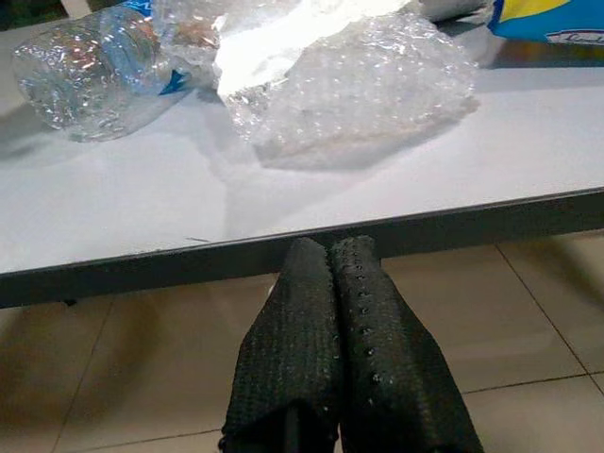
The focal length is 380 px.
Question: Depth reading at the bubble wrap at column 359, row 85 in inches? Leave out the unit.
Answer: 6.0

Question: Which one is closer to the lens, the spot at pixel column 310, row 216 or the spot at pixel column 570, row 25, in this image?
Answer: spot at pixel column 310, row 216

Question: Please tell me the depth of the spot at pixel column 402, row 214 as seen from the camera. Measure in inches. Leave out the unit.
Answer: 5.5

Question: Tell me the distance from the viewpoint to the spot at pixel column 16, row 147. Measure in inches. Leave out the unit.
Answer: 8.7

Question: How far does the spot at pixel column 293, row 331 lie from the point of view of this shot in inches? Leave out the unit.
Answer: 2.4

